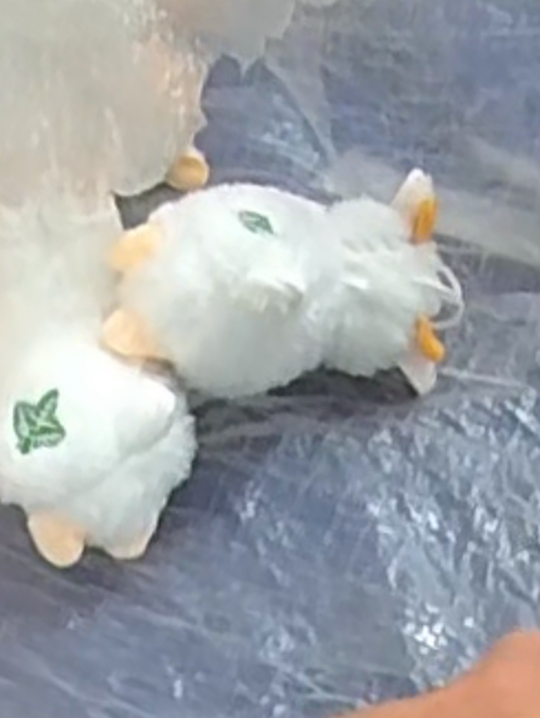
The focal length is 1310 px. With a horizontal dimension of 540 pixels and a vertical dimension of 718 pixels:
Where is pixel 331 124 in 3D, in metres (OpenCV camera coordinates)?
(0.024, -0.092, 0.509)

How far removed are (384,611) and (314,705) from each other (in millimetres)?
34

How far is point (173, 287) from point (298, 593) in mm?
97

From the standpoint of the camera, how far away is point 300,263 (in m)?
0.385

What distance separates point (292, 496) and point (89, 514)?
6.7 cm

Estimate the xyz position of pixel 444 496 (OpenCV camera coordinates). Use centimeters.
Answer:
(5.4, 4.2, 40.6)

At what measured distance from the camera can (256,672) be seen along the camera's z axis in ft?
1.207

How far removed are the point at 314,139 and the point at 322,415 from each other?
13.5 centimetres

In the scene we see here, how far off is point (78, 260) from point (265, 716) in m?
0.143

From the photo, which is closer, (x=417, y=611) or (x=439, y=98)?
(x=417, y=611)

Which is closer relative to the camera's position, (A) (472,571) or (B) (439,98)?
(A) (472,571)

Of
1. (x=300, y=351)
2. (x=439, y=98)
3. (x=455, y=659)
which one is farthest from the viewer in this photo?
(x=439, y=98)

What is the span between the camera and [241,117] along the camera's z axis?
0.534 meters

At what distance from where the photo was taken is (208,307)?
37.0cm

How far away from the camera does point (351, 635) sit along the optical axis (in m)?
0.371

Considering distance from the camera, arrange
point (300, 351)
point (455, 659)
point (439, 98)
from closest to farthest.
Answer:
1. point (455, 659)
2. point (300, 351)
3. point (439, 98)

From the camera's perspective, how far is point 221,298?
0.369 metres

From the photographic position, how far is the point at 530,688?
0.256m

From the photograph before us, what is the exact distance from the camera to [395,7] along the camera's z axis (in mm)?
467

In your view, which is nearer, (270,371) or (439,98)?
(270,371)

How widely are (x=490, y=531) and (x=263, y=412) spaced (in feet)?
0.293

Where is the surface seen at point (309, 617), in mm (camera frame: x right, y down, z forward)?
(12, 74, 381)

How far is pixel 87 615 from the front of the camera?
0.390m
